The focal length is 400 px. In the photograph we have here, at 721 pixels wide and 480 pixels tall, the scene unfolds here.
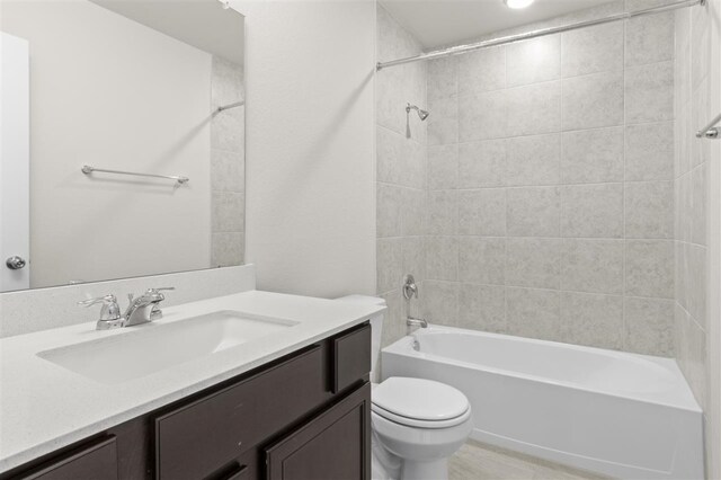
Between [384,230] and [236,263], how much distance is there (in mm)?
1155

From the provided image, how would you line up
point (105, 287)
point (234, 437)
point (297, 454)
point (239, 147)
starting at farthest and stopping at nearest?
point (239, 147)
point (105, 287)
point (297, 454)
point (234, 437)

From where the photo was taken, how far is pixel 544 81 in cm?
262

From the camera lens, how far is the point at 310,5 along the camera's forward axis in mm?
1875

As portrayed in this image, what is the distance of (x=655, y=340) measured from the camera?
7.73ft

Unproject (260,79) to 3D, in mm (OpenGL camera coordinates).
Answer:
(-397, 640, -1612)

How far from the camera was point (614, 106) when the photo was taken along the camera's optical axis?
2432 mm

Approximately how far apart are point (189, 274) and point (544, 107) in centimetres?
239

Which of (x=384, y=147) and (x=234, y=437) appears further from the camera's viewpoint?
(x=384, y=147)

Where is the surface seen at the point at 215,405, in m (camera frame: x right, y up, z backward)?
(-0.26, -0.30, -0.73)

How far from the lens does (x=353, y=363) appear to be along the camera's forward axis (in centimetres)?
113

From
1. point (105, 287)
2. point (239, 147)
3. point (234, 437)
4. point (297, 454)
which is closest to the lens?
point (234, 437)

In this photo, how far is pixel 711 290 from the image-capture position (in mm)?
1495

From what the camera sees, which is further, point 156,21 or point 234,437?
point 156,21

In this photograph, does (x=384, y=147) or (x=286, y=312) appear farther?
(x=384, y=147)

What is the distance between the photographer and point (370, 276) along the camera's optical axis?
234 centimetres

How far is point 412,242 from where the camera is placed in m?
2.85

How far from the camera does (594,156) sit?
2.49 meters

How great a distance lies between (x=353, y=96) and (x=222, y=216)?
43.3 inches

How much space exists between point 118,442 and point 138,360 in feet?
1.46

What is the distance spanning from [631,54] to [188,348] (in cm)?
279

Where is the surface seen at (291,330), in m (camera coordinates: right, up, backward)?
(-0.17, -0.22, -1.00)

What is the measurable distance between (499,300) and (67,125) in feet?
8.49
